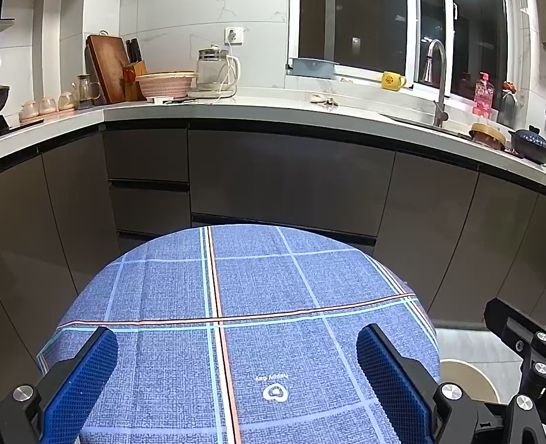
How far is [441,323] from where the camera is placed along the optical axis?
113.9 cm

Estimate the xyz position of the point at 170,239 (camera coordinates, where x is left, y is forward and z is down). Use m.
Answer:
(0.203, 0.571, 0.034)

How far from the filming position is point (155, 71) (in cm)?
136.6

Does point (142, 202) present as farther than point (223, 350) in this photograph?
Yes

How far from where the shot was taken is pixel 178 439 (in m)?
0.225

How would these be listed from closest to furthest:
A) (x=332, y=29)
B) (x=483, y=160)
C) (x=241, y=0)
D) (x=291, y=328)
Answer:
(x=291, y=328)
(x=483, y=160)
(x=241, y=0)
(x=332, y=29)

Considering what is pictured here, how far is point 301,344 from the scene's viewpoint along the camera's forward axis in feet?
1.195

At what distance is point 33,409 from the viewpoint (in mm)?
50

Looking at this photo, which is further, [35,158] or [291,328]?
[35,158]

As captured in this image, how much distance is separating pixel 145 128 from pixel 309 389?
0.962 metres

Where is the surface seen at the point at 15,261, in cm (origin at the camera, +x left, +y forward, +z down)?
(72.0, 61.0, 9.6)

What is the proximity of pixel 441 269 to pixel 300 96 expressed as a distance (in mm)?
978

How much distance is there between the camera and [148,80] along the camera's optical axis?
1.162 metres

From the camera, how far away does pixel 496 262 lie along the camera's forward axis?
0.971 metres

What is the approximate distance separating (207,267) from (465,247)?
96.7 centimetres

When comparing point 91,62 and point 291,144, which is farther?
point 91,62

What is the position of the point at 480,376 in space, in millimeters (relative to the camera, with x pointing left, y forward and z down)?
(-404, 410, 274)

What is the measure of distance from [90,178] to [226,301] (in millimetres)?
828

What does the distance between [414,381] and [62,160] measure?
3.378 ft

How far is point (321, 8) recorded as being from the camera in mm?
1264

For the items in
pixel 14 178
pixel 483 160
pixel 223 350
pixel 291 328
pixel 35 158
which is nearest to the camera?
pixel 223 350

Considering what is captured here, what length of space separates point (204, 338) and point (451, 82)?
1746 mm

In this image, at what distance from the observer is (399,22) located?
4.029ft
